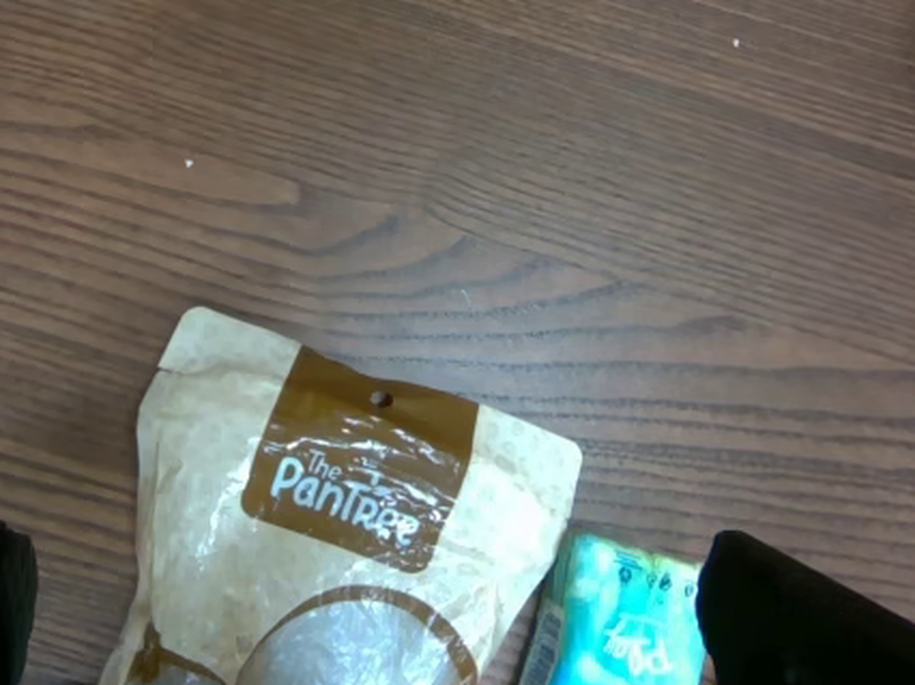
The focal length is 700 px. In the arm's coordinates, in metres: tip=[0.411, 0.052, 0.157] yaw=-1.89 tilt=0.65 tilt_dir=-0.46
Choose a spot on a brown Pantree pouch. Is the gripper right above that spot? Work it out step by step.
Brown Pantree pouch: at (355, 499)
Going straight down, the gripper lands at: (314, 493)
Error right in the picture ≈ 0.014 m
Error up in the picture ≈ -0.002 m
Picture right, in the arm's axes = (cos(yaw), sin(yaw)) = (cos(-1.89), sin(-1.89)) = (-0.314, -0.949)
Picture up, in the arm's axes = (-sin(yaw), cos(yaw)) = (0.949, -0.314)
Move = error right × picture right + error up × picture up = 0.014 × (-0.314, -0.949) + (-0.002) × (0.949, -0.314) = (-0.006, -0.013) m
Target = tip + move = (0.411, 0.052) + (-0.006, -0.013) = (0.405, 0.039) m
Distance to move = √((-0.006)² + (-0.013)²) = 0.014 m
Lined up (within 0.02 m)? 0.014 < 0.02, so yes
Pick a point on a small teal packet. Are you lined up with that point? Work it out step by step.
Small teal packet: at (619, 649)
Going straight down, the gripper lands at: (314, 493)
Error right in the picture ≈ 0.102 m
Error up in the picture ≈ -0.051 m
Picture right, in the arm's axes = (cos(yaw), sin(yaw)) = (cos(-1.89), sin(-1.89)) = (-0.314, -0.949)
Picture up, in the arm's axes = (-sin(yaw), cos(yaw)) = (0.949, -0.314)
Move = error right × picture right + error up × picture up = 0.102 × (-0.314, -0.949) + (-0.051) × (0.949, -0.314) = (-0.080, -0.081) m
Target = tip + move = (0.411, 0.052) + (-0.080, -0.081) = (0.331, -0.029) m
Distance to move = √((-0.080)² + (-0.081)²) = 0.114 m
Lined up (within 0.02 m)? 0.114 ≥ 0.02, so no
